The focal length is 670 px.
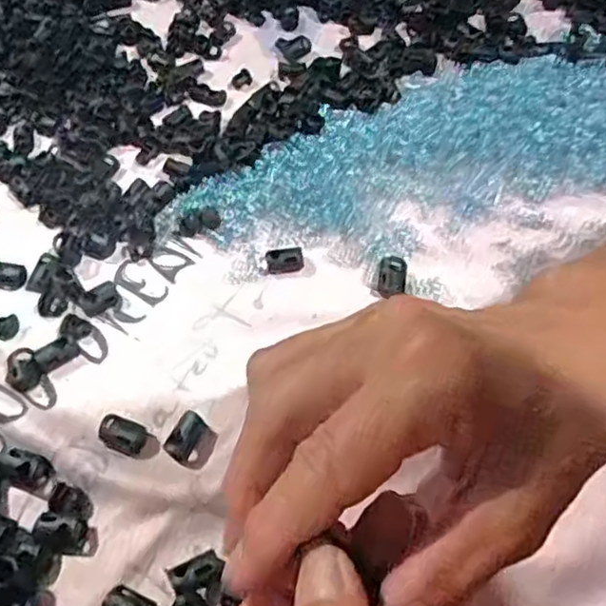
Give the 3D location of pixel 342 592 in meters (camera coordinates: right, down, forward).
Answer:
(0.011, 0.077, 0.196)

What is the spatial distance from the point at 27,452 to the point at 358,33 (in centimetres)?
34.4

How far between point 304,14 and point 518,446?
0.38 meters

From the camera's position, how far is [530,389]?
20.8 centimetres

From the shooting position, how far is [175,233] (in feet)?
1.23

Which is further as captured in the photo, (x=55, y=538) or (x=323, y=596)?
(x=55, y=538)

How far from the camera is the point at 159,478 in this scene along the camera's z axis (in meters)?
0.29

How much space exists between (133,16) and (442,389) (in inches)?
16.43

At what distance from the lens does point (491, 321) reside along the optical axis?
229 mm

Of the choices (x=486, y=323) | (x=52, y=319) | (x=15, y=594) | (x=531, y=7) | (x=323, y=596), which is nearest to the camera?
(x=323, y=596)

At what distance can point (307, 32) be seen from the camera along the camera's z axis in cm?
47.3

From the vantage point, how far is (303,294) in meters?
0.35

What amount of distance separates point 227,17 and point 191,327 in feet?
0.86

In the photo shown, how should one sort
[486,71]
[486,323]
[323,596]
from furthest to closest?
1. [486,71]
2. [486,323]
3. [323,596]

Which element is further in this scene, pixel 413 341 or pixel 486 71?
pixel 486 71

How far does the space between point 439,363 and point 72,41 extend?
38.1 centimetres

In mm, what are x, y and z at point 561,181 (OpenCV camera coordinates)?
(146, -70, 375)

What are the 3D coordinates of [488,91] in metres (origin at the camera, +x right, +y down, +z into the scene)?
(0.114, -0.130, 0.400)

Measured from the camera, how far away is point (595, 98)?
39.3 cm

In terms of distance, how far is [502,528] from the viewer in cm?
20.6

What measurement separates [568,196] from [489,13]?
0.575 ft

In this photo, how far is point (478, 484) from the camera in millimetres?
210

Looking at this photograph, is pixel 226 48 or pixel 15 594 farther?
pixel 226 48
